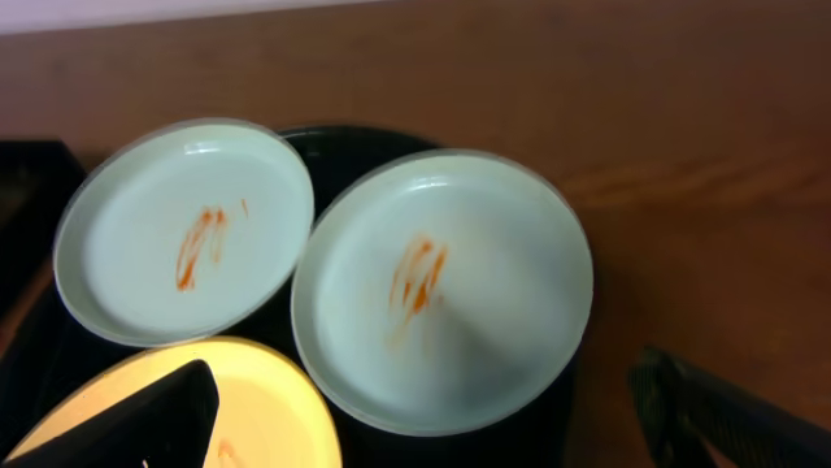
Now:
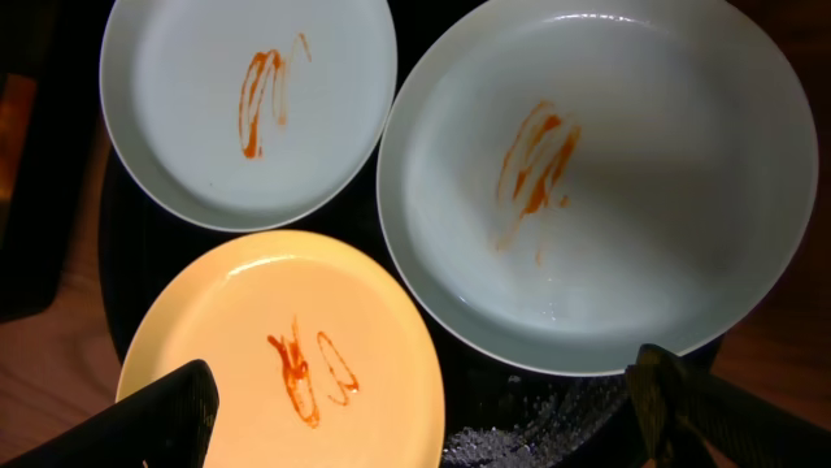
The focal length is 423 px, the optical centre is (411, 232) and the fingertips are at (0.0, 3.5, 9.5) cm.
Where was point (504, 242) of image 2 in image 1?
[397, 337]
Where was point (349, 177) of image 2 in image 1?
[266, 298]
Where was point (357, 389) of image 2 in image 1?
out of view
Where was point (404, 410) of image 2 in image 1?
out of view
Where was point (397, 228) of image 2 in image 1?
[308, 334]
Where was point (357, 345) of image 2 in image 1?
[260, 449]
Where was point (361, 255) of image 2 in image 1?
[272, 355]
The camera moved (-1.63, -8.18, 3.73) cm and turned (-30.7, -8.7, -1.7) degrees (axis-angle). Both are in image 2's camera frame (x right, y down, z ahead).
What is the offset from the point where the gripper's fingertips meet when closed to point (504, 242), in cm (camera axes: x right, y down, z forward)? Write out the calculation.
Same point in image 1: (397, 337)
Lens distortion: small
Without the rotation = (397, 337) rotated by (30.7, 8.7, 1.7) degrees = (464, 105)
Disparity in y = 105 - 242 = -137 px
Pixels from centre = 105 - 232 = -127 px
Depth = (focal length · move down - pixels from centre · move ahead) / disparity = (423 · (-8.18) - (-127) · 3.73) / (-137) = (-3460.14 - (-473.71)) / (-137) = -2986.43 / (-137) = 21.8 cm
Right of the camera = (x - centre x) · depth / focal length = (504 - 411) · 21.8 / 423 = 4.8 cm
Down from the camera = (y - centre y) · depth / focal length = (242 - 232) · 21.8 / 423 = 0.5 cm
From the fingertips = (right, down, depth) - fingertips = (4.8, 0.5, 21.8) - (0.0, 3.5, 9.5) = (4.8, -3.0, 12.3) cm
Is that point where the fingertips would close? no
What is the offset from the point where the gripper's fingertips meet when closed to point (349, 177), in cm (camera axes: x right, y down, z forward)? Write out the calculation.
Same point in image 1: (266, 298)
Lens distortion: small
Without the rotation = (266, 298) rotated by (30.7, 8.7, 1.7) degrees = (331, 61)
Disparity in y = 61 - 177 = -116 px
Pixels from centre = 61 - 232 = -171 px
Depth = (focal length · move down - pixels from centre · move ahead) / disparity = (423 · (-8.18) - (-171) · 3.73) / (-116) = (-3460.14 - (-637.83)) / (-116) = -2822.31 / (-116) = 24.3 cm
Right of the camera = (x - centre x) · depth / focal length = (349 - 411) · 24.3 / 423 = -3.6 cm
Down from the camera = (y - centre y) · depth / focal length = (177 - 232) · 24.3 / 423 = -3.2 cm
From the fingertips = (right, down, depth) - fingertips = (-3.6, -3.2, 24.3) - (0.0, 3.5, 9.5) = (-3.6, -6.7, 14.8) cm
Is that point where the fingertips would close? no
